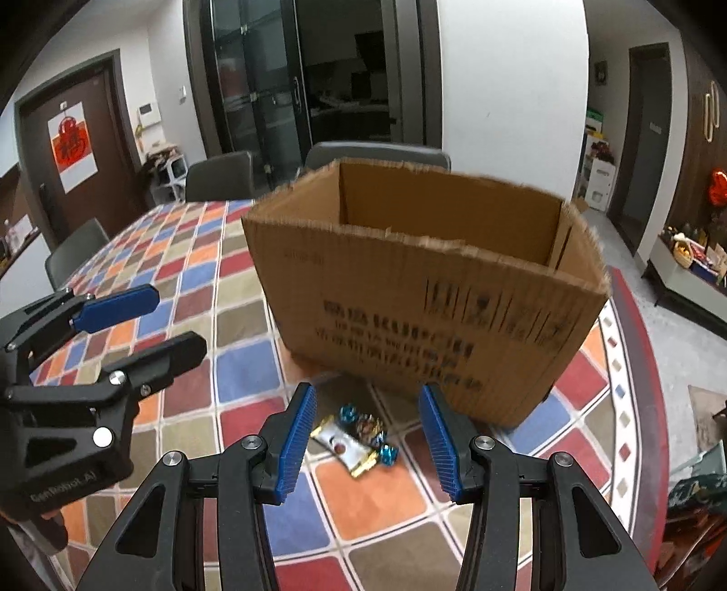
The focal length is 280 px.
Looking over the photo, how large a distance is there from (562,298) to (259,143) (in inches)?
72.61

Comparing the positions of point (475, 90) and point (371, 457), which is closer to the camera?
point (371, 457)

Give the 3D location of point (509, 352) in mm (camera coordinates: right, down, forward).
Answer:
(79, 22, 142)

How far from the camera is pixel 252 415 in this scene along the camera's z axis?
9.06 inches

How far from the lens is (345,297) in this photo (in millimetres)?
175

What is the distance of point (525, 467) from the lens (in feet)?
0.220

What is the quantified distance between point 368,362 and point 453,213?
15.9cm

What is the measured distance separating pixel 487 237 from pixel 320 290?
0.169 metres

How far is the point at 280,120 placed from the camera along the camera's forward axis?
1274 mm

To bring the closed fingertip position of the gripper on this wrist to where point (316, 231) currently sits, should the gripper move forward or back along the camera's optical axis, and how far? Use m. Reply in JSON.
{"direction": "forward", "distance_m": 0.019}

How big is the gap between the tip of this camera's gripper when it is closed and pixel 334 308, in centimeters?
7.5

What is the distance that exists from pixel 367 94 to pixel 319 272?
3.646 meters

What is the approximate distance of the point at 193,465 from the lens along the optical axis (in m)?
0.066

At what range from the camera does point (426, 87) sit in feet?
2.728

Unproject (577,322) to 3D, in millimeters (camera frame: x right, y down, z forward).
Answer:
(102, 4, 109)

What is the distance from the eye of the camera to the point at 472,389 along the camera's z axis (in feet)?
0.589

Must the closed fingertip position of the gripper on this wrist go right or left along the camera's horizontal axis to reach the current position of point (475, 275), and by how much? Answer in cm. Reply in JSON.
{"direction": "right", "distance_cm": 4.9}

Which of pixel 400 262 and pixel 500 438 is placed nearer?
pixel 400 262

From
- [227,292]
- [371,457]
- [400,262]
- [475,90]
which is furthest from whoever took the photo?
[475,90]

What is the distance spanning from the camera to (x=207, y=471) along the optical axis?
2.54 inches

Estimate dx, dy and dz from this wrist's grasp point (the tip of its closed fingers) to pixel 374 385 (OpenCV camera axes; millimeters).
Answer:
(5, 28, 117)

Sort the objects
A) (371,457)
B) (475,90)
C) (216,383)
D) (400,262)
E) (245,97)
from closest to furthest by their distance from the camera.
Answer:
(400,262)
(371,457)
(216,383)
(475,90)
(245,97)

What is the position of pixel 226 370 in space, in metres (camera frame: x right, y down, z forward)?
(-0.151, 0.061, 0.267)

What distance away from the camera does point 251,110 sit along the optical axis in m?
1.259

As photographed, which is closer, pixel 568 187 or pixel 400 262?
pixel 400 262

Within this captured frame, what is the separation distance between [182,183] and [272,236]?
2.048 m

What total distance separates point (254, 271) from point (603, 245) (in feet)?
8.354
